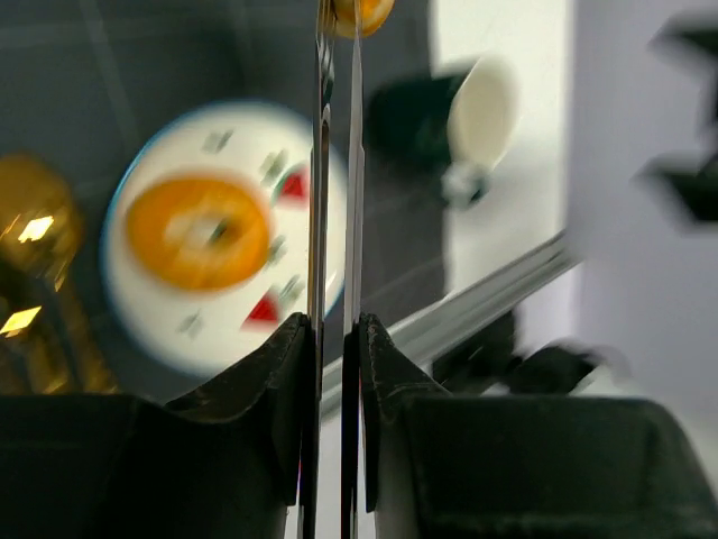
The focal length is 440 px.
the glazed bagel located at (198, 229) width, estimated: 9.4 centimetres
